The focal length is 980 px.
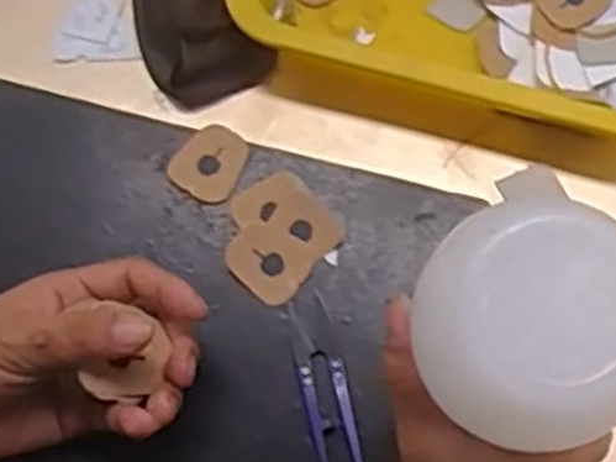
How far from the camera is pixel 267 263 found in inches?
18.70

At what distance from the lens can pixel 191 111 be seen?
1.744 ft

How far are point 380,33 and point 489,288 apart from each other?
1.009 ft

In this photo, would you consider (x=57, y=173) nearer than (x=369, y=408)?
No

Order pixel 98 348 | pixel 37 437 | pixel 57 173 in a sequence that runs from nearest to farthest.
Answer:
pixel 98 348, pixel 37 437, pixel 57 173

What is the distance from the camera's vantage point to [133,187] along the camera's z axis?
0.497m

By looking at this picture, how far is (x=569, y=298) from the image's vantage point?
0.841ft

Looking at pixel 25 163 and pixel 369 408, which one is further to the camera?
pixel 25 163

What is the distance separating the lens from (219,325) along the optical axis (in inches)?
18.62

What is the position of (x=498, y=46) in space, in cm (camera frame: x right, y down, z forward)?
(10.4, -10.1, 53.1)

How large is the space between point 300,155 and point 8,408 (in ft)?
0.608

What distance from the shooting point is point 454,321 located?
10.27 inches

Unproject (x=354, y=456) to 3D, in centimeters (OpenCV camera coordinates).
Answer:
(2.2, 10.4, 44.6)

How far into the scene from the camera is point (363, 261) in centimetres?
47.8

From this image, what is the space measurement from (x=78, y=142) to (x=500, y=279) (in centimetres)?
30.5

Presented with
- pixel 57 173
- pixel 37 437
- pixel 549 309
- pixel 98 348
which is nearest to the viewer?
pixel 549 309

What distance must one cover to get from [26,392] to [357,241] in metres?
0.168

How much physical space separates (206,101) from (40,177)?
96 millimetres

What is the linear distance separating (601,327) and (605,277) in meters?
0.014

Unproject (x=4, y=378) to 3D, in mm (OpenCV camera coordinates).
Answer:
(-123, 60, 405)

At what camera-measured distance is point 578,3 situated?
53.5 cm

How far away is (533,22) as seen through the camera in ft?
1.742

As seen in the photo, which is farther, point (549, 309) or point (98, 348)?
point (98, 348)
